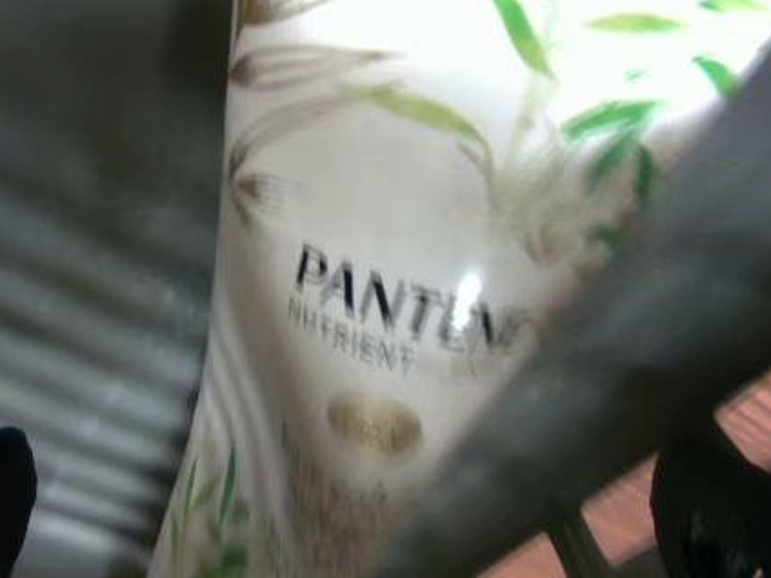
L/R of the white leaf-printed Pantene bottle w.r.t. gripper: right
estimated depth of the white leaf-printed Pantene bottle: 6.6 centimeters
